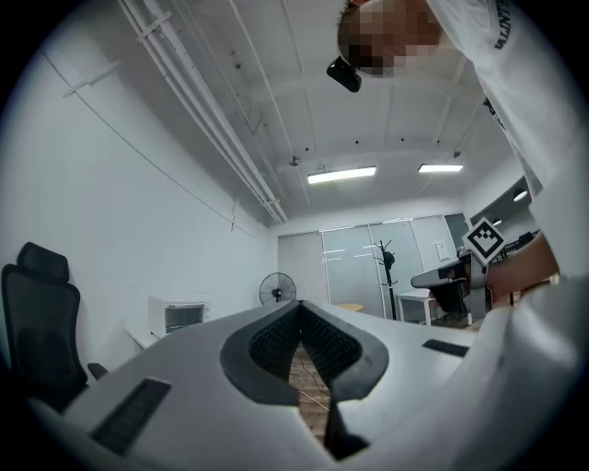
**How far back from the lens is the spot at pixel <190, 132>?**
Its depth is about 1324 mm.

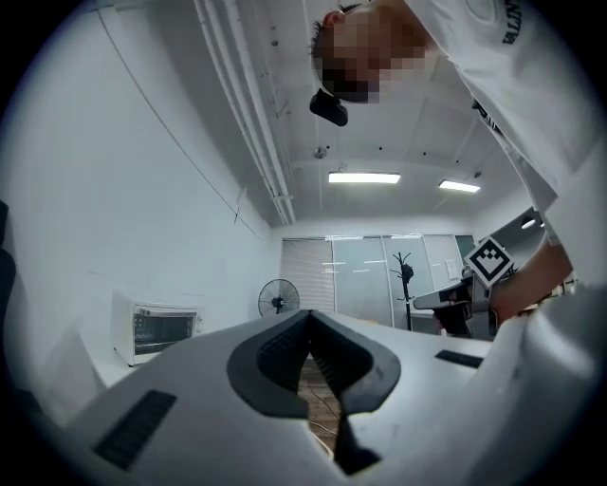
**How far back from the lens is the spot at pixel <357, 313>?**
Its depth is about 2376 mm.

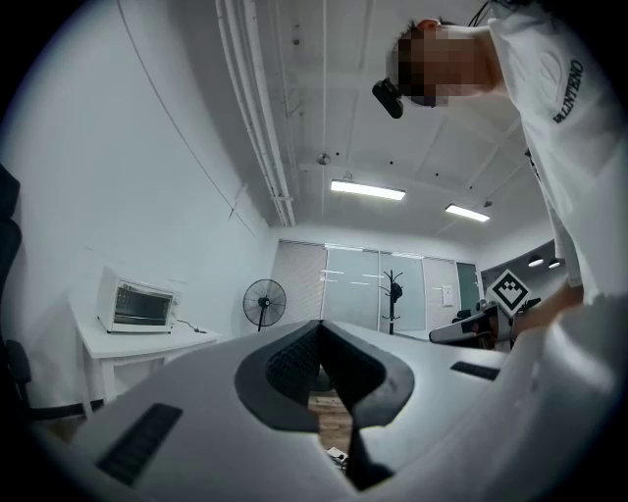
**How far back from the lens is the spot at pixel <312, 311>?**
Its depth is about 2581 mm.

